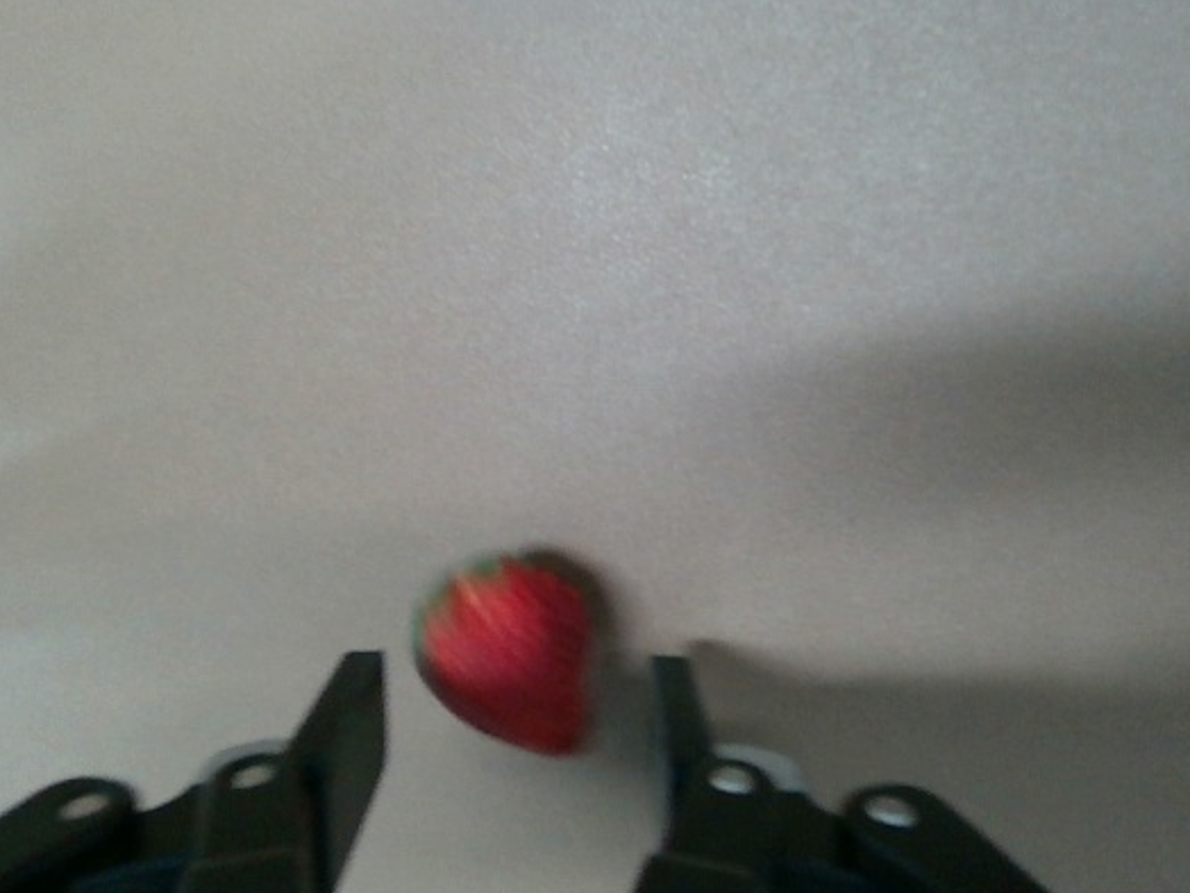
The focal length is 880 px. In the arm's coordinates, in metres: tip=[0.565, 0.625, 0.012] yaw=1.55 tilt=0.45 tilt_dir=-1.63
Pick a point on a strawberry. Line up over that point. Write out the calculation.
Strawberry: at (505, 630)
Spot straight below the gripper: (520, 703)
Offset right in the image ≈ 0.005 m
Offset up in the image ≈ 0.019 m
Image right, in the arm's axes = (cos(yaw), sin(yaw)) = (cos(1.55), sin(1.55)) = (0.021, 1.000)
Image up, in the arm's axes = (-sin(yaw), cos(yaw)) = (-1.000, 0.021)
Move = offset right × image right + offset up × image up = 0.005 × (0.021, 1.000) + 0.019 × (-1.000, 0.021) = (-0.019, 0.005) m
New position = tip + move = (0.565, 0.625) + (-0.019, 0.005) = (0.546, 0.630) m
Length of the move = √((-0.019)² + 0.005²) = 0.01965 m
Lined up before the move (within 0.02 m)? 0.01965 < 0.02, so yes
